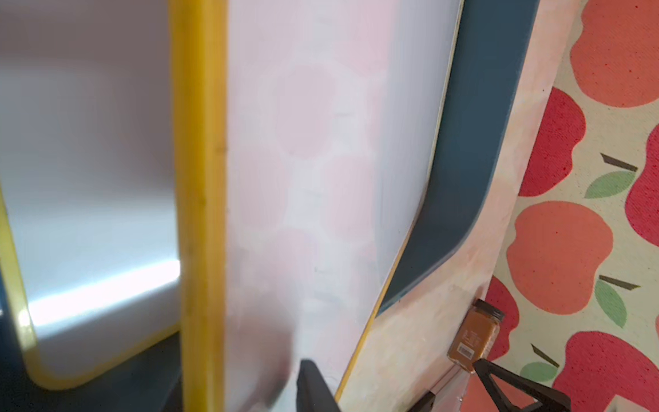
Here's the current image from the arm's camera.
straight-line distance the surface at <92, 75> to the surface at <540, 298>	82.9 centimeters
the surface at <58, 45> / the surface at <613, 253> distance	80.7 centimeters
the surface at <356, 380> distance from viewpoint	45.7 centimeters
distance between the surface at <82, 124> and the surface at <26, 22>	3.7 centimeters
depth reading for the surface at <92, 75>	12.4 centimeters
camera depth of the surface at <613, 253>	71.6 centimeters
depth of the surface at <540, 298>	79.5 centimeters
